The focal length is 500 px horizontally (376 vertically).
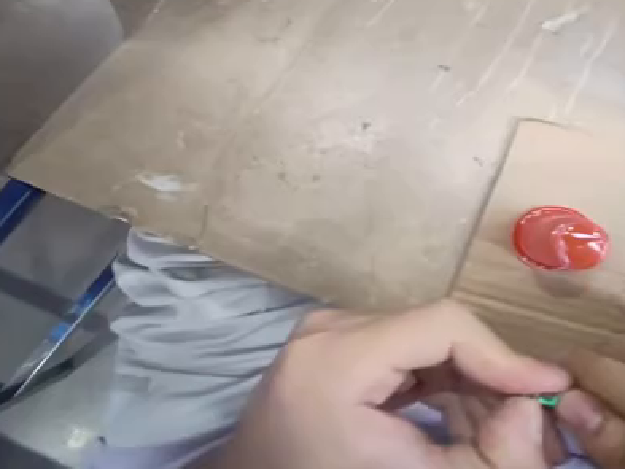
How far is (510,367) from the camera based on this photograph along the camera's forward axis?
0.483 feet

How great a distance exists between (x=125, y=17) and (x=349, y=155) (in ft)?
0.494

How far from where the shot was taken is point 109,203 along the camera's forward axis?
25.7cm

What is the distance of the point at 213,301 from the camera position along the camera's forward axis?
1.163 feet

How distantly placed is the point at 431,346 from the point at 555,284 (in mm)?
110

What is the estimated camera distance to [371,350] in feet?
0.480

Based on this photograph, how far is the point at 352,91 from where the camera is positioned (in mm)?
231

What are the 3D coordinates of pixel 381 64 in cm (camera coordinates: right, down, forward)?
(3.4, -11.2, 22.7)

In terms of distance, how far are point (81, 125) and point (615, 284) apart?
27.3cm

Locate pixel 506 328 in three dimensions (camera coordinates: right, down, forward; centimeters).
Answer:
(8.8, 5.4, 23.1)

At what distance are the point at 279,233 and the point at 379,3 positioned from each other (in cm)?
16.0

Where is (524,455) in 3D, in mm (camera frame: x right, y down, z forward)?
(55, 72, 141)

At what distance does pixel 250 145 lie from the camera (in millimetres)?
242

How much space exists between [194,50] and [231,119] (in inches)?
2.00

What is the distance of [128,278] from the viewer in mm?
378

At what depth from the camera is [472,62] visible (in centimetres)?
22.1

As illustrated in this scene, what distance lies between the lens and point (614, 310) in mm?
226
